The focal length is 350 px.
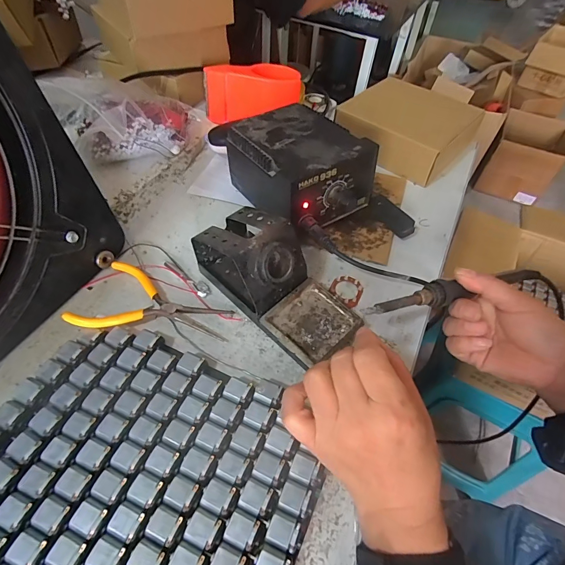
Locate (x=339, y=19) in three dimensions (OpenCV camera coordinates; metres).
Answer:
(0.168, -0.780, 1.046)

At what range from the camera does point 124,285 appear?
360mm

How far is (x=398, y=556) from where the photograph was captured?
0.683 ft

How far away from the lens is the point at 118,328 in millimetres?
315

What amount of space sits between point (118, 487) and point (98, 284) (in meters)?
0.198

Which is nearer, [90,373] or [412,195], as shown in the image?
[90,373]

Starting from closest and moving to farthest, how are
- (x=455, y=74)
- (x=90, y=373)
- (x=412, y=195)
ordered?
(x=90, y=373) < (x=412, y=195) < (x=455, y=74)

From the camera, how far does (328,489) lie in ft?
0.840

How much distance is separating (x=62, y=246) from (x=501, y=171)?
70.09 inches

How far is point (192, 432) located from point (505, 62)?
1.799m

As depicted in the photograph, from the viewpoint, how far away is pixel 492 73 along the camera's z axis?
4.570ft

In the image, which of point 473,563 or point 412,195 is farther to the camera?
point 412,195

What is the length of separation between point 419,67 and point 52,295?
1.737 meters

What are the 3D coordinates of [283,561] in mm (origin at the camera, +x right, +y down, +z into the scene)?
(0, 171, 217)

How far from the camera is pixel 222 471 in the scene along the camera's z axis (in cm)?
24.9

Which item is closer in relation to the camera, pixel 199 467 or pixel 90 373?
pixel 199 467

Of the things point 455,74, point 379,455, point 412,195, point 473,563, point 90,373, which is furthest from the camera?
point 455,74

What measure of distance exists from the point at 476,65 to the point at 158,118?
170.8cm

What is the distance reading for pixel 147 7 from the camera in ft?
1.495

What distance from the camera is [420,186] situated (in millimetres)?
479

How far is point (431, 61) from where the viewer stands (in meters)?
1.623

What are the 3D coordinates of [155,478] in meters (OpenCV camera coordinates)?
(-0.088, 0.135, 0.244)

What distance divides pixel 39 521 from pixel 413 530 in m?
0.236
